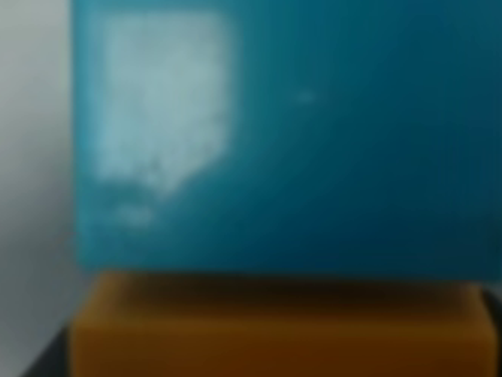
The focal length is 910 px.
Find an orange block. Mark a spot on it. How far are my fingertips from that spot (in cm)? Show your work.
Where the fingertips would meet: at (265, 340), depth ~ 12.0 cm
Orange block: at (202, 373), depth ~ 9.5 cm
Ahead = object depth - fingertip depth = 9.5 - 12.0 = -2.5 cm
Right of the fingertips ~ -0.7 cm
Down from the fingertips ~ -0.3 cm
Distance = sqrt(ahead**2 + right**2 + down**2) = sqrt((-2.5)**2 + (-0.7)**2 + (-0.3)**2) = 2.6 cm
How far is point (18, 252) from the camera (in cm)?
14.3
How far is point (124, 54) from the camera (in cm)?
8.7
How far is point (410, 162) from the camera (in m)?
0.087
